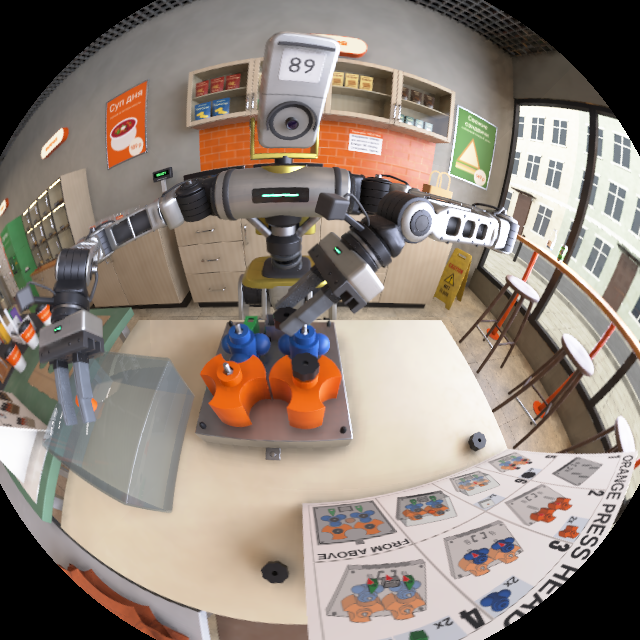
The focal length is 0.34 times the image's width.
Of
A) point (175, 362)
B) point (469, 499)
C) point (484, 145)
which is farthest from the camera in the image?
point (484, 145)

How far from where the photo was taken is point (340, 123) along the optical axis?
130.7 cm

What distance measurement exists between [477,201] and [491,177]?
38.1cm

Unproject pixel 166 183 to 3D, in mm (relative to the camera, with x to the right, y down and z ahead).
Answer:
(-1513, -1345, 1452)

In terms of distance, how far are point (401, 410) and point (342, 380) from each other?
134 millimetres

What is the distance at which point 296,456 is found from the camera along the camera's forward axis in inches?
11.90

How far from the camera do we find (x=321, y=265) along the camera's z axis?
0.855 feet

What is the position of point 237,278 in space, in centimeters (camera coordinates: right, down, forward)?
(-64.9, -32.6, 159.9)

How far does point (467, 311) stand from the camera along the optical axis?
205.3cm

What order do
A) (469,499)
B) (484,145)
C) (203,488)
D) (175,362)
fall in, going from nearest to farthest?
(469,499) < (203,488) < (175,362) < (484,145)

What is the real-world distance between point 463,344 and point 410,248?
0.986m

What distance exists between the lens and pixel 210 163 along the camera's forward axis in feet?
4.688

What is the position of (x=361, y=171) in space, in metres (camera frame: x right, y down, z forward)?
(0.375, -1.343, 1.616)

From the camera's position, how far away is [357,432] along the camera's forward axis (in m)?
0.340

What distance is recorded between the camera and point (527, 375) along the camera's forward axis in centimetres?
134.8

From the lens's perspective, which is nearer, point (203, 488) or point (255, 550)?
point (255, 550)

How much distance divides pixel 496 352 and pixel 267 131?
2308 millimetres

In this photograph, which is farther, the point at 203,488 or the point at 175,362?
the point at 175,362

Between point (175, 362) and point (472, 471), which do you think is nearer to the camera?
point (472, 471)

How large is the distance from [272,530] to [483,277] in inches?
120.28

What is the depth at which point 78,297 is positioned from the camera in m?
0.152

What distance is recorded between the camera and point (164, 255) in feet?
4.525

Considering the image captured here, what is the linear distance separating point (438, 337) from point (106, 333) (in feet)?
3.055
